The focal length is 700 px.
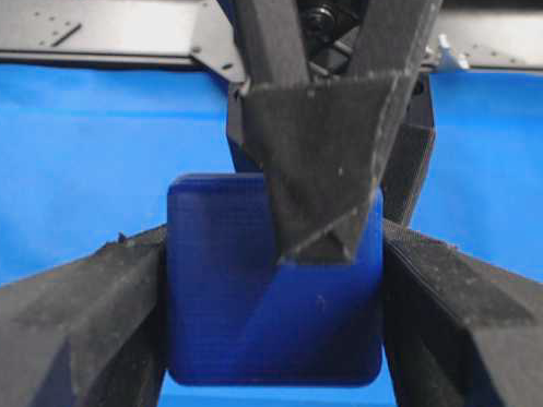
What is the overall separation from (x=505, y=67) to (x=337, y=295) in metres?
0.559

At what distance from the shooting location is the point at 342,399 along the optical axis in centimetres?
42.3

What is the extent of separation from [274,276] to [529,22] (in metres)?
0.671

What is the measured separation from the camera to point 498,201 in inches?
21.03

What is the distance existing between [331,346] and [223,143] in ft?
1.471

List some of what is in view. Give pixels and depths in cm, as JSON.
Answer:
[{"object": "block", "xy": [260, 300], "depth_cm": 13.2}]

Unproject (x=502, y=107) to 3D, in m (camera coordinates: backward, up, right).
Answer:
(-0.601, 0.083, 0.199)

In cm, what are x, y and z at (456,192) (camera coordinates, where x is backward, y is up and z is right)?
(-54.0, 0.8, 14.3)

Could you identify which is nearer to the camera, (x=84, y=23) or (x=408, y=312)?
(x=408, y=312)

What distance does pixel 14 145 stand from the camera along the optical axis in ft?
1.849

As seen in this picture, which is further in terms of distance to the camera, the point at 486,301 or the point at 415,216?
the point at 415,216

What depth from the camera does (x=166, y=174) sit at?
0.546 metres

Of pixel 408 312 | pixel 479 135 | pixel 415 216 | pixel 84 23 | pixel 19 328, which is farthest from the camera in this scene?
pixel 84 23

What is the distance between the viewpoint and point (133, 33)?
68.6 cm

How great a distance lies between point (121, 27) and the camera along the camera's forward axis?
27.22 inches

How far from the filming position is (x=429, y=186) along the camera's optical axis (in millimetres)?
543

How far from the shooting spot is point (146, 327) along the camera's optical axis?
0.456 ft

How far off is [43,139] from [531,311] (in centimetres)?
52.6
